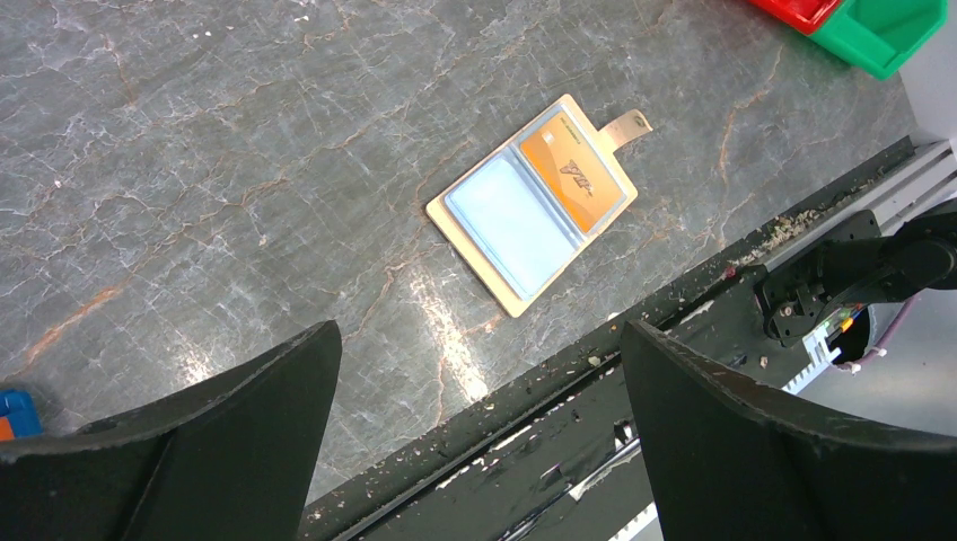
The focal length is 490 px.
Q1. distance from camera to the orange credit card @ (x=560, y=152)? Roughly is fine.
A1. 38 centimeters

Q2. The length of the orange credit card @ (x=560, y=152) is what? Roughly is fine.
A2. 9 centimeters

